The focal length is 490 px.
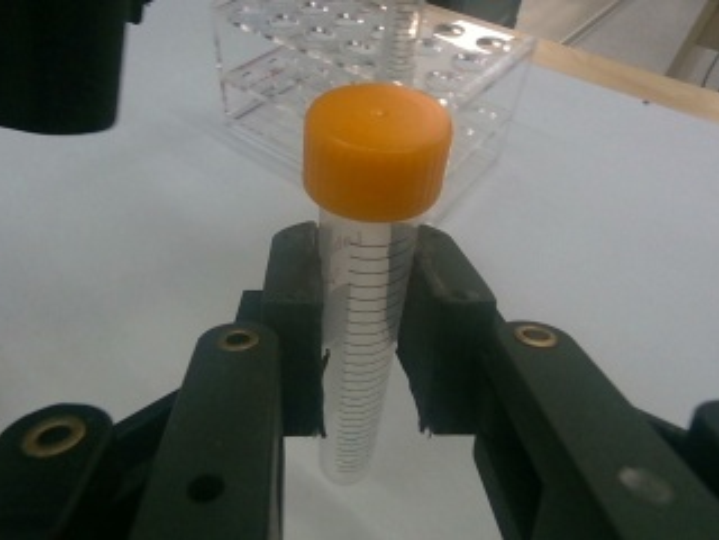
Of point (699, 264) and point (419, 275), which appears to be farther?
point (699, 264)

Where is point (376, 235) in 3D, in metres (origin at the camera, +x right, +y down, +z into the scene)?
(0.002, -0.005, 0.071)

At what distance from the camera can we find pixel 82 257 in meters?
0.227

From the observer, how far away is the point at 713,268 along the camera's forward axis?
10.00 inches

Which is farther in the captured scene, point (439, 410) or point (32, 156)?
point (32, 156)

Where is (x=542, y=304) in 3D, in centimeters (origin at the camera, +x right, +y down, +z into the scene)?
(8.3, 1.6, 23.0)

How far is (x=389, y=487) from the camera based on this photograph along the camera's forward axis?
0.558 ft

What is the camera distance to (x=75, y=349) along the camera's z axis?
0.634 feet

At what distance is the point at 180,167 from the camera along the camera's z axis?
0.277 metres

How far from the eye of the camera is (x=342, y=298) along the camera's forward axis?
0.083m

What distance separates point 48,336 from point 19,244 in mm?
64

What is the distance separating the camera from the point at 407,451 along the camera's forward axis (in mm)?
179

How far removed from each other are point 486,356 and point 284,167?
0.228 m

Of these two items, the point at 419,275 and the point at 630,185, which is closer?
the point at 419,275

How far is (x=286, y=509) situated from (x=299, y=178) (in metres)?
0.178

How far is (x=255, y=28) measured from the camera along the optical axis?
0.249 m

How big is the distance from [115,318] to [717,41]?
1.533 meters

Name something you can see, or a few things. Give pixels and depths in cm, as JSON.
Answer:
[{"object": "tube", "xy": [365, 338], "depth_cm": 9.0}]
